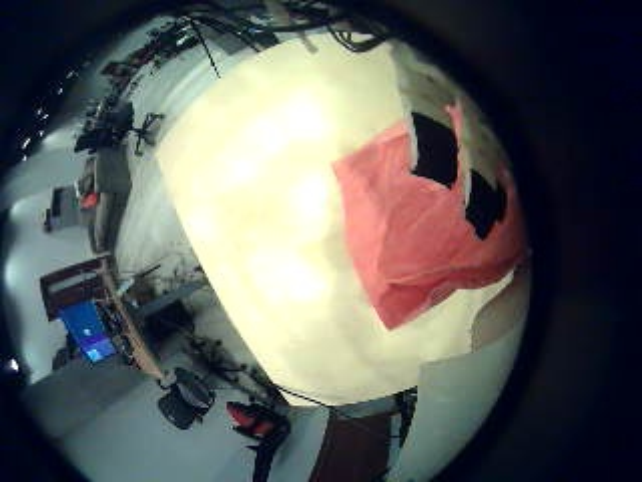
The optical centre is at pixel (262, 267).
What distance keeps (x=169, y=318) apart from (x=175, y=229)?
1.015 metres

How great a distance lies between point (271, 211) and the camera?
20.5cm

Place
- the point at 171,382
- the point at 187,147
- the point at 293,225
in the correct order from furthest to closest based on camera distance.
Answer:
1. the point at 171,382
2. the point at 187,147
3. the point at 293,225

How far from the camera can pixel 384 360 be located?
184 mm

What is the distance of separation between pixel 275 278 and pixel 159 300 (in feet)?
3.038

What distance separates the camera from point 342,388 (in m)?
0.232

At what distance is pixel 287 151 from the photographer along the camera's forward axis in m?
0.171

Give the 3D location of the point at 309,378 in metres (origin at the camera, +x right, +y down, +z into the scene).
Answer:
(0.099, 0.230, 0.257)

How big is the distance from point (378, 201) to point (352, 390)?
348 millimetres

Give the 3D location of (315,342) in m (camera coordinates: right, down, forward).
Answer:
(0.091, 0.128, 0.230)

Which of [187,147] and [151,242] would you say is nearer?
[187,147]

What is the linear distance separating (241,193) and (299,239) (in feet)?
0.372

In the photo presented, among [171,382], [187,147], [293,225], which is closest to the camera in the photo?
[293,225]

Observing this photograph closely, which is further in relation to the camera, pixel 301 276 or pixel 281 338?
pixel 281 338

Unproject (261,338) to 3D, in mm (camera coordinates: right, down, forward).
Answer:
(-1, 140, 278)

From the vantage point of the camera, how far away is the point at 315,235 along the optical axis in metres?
0.189

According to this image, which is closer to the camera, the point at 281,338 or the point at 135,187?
the point at 281,338

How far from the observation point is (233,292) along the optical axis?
27.4 centimetres

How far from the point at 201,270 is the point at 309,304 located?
959 mm

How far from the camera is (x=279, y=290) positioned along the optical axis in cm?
23.2

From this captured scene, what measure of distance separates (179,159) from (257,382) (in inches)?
74.41

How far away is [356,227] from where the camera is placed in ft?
0.512

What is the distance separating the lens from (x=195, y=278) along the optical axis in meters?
1.393
